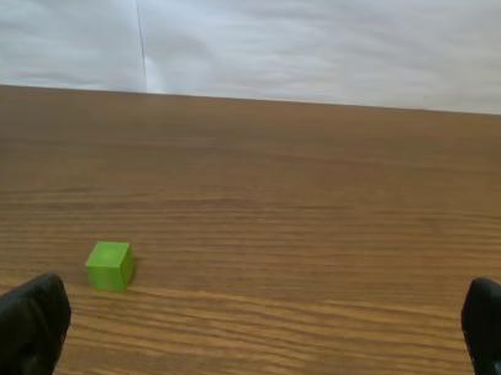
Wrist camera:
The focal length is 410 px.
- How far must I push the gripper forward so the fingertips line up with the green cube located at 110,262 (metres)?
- 0.162 metres
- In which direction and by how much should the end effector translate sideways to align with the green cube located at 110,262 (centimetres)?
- 11.9 centimetres left
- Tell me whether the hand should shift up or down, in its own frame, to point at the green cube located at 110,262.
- down
